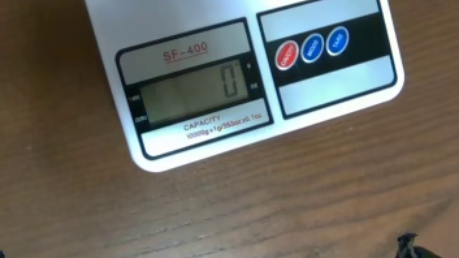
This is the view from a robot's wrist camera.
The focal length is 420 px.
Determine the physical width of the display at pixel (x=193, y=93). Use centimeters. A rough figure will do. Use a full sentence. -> For the display at pixel (x=193, y=93), the width is 2 centimeters.
